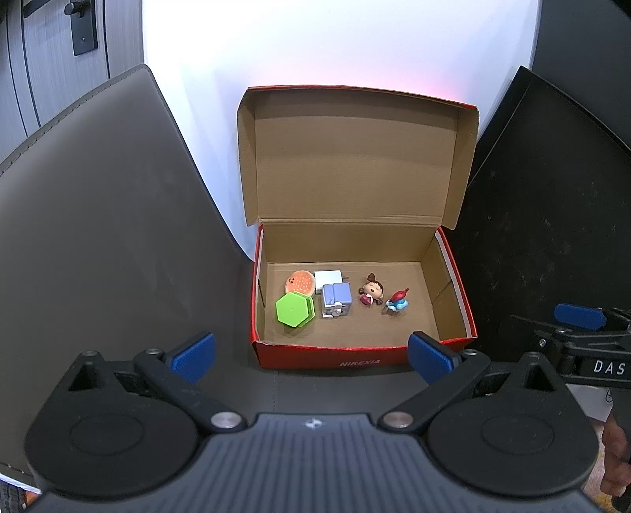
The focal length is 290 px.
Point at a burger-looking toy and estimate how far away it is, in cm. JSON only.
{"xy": [301, 282], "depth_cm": 47.8}
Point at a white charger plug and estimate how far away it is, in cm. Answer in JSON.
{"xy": [328, 276], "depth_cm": 49.9}
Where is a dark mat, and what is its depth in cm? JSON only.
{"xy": [118, 251], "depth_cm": 19.5}
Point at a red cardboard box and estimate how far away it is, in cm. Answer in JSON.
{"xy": [365, 358], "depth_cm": 37.1}
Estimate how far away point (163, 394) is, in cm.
7.0
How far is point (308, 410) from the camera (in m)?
0.38
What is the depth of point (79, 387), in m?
0.07
